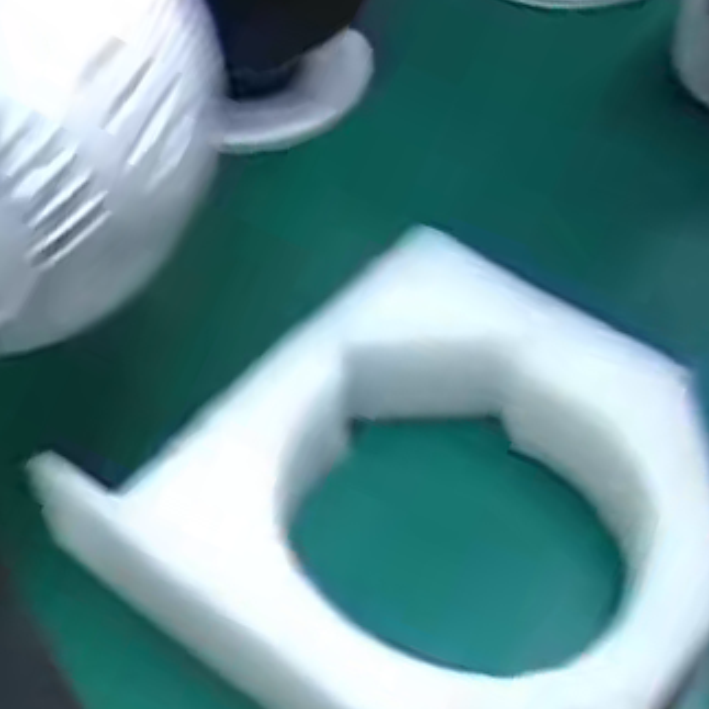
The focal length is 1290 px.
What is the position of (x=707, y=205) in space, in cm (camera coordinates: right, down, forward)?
(11.9, -5.1, 44.6)

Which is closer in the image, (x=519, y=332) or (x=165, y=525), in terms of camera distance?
(x=165, y=525)

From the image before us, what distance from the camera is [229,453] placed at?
1.004 ft

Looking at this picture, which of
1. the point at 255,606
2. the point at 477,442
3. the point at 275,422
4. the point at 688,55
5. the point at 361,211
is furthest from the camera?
the point at 361,211

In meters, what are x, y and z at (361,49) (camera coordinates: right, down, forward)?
(0.002, -0.106, 0.444)

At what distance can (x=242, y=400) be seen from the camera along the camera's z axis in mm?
318

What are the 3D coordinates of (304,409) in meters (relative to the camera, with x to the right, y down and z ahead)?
(-0.013, 0.013, 0.315)

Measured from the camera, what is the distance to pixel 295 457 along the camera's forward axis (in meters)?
0.308

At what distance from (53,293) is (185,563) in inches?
2.68

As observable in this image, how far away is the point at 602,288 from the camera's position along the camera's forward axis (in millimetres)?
477

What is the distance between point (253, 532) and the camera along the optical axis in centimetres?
29.2

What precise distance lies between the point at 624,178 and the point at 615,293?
1.87 inches

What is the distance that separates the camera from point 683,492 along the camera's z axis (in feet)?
0.963

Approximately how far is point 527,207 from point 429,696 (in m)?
0.234

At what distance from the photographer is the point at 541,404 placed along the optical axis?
0.331 meters

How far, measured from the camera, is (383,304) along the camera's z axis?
1.101 ft

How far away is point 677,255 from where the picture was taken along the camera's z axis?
462 millimetres

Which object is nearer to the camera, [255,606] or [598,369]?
[255,606]

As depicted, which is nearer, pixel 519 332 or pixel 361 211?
pixel 519 332

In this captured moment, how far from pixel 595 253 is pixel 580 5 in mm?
92

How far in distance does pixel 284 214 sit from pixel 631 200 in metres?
0.127

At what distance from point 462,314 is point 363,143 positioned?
0.464ft

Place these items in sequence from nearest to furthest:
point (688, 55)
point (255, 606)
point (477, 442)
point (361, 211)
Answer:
point (255, 606)
point (477, 442)
point (688, 55)
point (361, 211)
